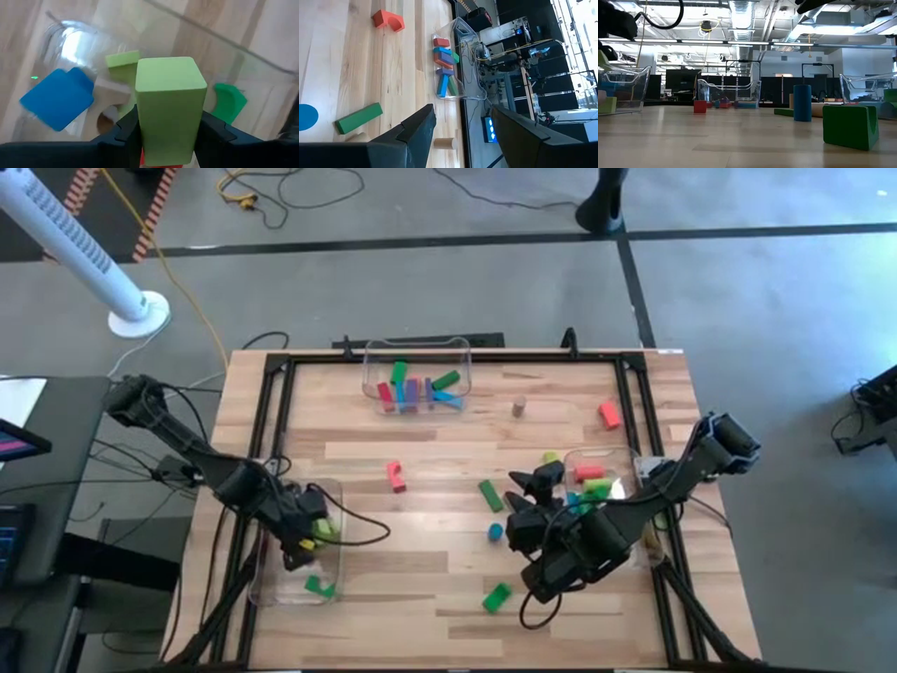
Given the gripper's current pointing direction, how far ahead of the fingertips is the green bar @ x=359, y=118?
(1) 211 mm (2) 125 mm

2

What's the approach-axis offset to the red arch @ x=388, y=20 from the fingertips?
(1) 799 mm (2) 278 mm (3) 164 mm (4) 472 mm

2

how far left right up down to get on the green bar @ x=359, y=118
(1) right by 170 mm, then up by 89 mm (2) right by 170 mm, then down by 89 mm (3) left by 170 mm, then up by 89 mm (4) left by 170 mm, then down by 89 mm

4

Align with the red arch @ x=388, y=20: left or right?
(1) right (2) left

2

